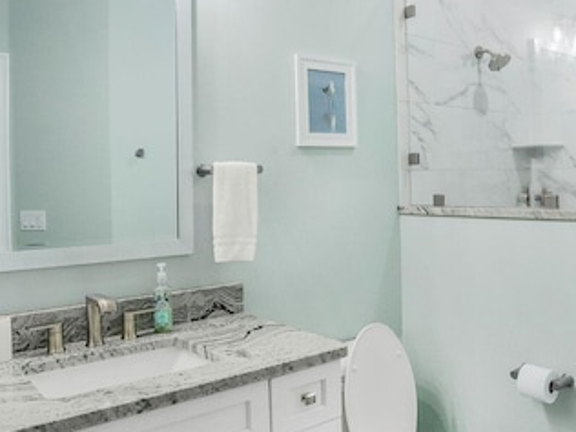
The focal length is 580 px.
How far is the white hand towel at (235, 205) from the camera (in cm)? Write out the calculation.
Endpoints: (234, 160), (234, 262)
Physical size ≈ 33.6 cm
Size in pixels = 262 − 160 = 102 px
Depth = focal length × physical size ÷ size in pixels = 580 × 33.6 ÷ 102 = 191.1 cm
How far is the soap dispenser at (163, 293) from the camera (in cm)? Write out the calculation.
Endpoints: (162, 261), (162, 333)
Physical size ≈ 22.0 cm
Size in pixels = 333 − 261 = 72 px
Depth = focal length × physical size ÷ size in pixels = 580 × 22.0 ÷ 72 = 177.2 cm
